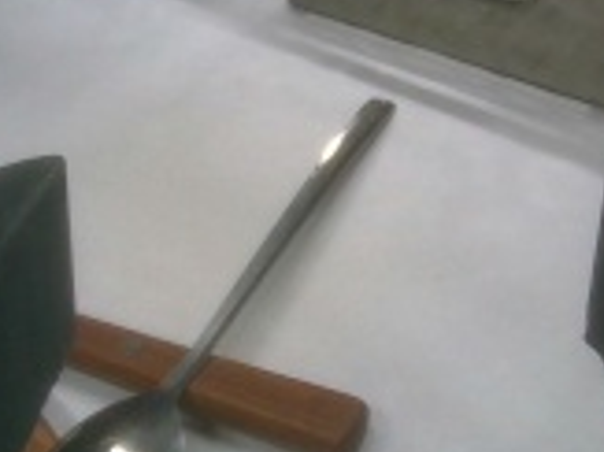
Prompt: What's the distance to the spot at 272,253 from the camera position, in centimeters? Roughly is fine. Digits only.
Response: 23

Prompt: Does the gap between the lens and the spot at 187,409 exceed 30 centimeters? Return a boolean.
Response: False

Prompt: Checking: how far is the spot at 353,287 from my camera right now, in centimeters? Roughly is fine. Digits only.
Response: 23

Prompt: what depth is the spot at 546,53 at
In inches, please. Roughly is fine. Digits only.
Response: 10

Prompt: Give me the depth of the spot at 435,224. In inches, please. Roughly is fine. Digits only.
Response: 9

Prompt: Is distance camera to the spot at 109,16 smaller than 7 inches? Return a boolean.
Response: False

